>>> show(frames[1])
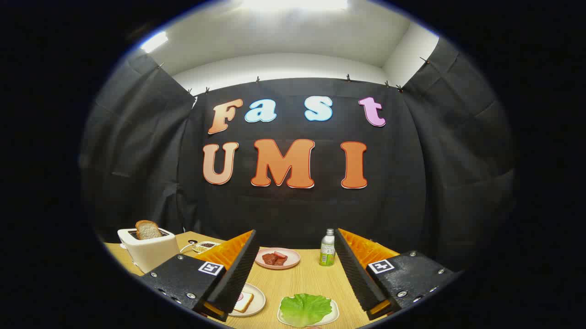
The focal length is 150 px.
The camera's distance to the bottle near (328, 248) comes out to 47.0 centimetres.
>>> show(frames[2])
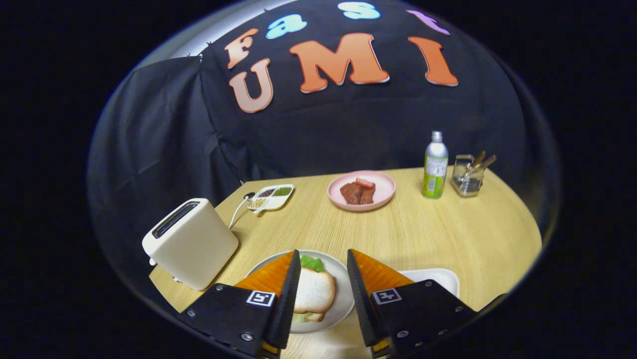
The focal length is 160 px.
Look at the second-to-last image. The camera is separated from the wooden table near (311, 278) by 37.6 centimetres.
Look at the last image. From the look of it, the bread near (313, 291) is 19.1 centimetres from the camera.
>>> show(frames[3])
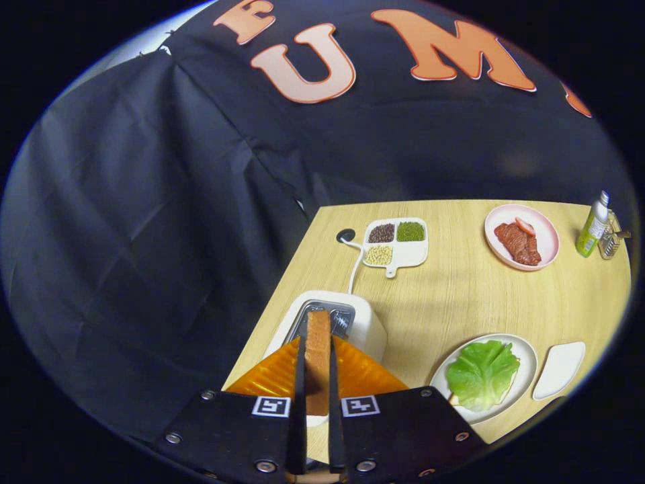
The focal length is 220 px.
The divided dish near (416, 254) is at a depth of 45.6 centimetres.
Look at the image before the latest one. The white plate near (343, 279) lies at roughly 22.1 centimetres from the camera.
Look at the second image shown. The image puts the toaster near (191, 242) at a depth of 22.0 centimetres.
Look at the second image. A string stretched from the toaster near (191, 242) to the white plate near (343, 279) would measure 29.0 centimetres.
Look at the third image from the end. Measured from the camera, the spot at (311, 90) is 99.6 centimetres away.
